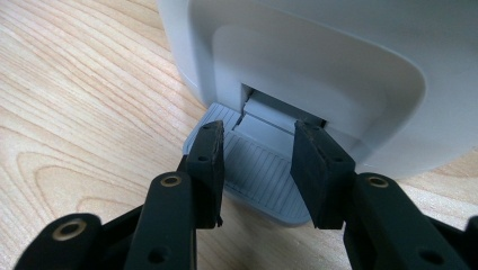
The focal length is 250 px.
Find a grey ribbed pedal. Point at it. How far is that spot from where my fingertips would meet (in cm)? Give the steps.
Where the fingertips would meet: at (258, 149), depth ≈ 11.2 cm
Grey ribbed pedal: at (259, 181), depth ≈ 11.1 cm
Ahead = object depth - fingertip depth = 11.1 - 11.2 = -0.1 cm
Right of the fingertips ≈ 0.1 cm
Down from the fingertips ≈ 1.5 cm
Total distance = √(ahead² + right² + down²) = √((-0.1)² + 0.1² + 1.5²) = 1.5 cm
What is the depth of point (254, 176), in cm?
11.2
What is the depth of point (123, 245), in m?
0.061
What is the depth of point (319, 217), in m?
0.074
